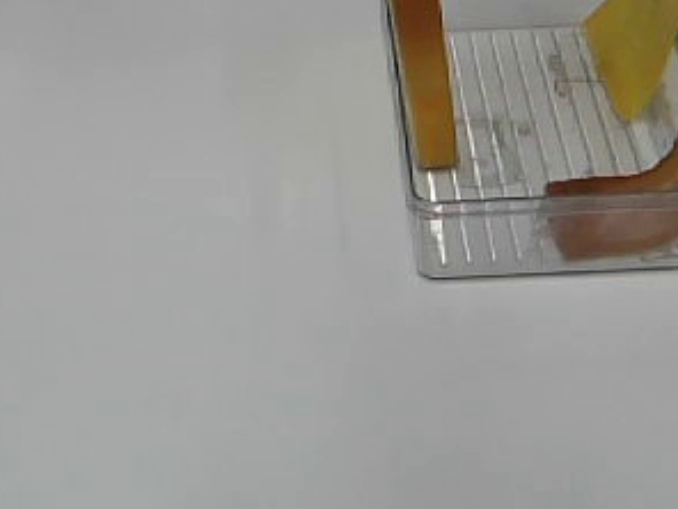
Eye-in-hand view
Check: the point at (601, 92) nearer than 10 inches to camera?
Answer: no
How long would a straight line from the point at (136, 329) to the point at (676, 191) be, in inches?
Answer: 9.0 inches
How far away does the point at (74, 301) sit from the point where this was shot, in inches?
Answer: 18.7 inches
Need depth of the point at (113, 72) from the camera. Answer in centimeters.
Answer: 58.1 centimeters
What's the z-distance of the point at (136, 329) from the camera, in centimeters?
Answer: 46.5 centimeters
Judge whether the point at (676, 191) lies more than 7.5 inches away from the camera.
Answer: yes
